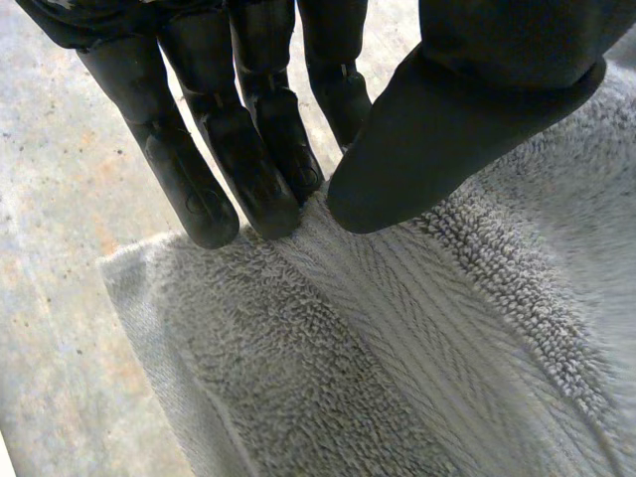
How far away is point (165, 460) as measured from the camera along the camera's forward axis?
0.55 meters

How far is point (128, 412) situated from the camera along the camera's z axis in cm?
56.2

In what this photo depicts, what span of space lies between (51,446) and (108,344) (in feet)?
0.51

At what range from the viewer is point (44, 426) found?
569 mm

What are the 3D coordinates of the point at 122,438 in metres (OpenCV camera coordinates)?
(-0.282, 0.283, 0.555)

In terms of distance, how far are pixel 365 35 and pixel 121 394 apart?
75.6cm

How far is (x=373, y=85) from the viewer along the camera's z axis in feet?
2.38

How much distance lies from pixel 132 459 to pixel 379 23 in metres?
0.86

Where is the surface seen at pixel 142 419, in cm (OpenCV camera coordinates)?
(-25.4, 25.7, 55.7)

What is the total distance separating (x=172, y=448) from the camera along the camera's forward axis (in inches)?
21.93

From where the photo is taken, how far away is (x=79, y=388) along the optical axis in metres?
0.58

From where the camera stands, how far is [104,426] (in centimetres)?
56.8

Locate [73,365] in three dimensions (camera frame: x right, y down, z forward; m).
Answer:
(-0.378, 0.190, 0.595)

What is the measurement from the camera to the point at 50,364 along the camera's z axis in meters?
0.60

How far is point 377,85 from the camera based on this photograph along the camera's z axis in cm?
72.5
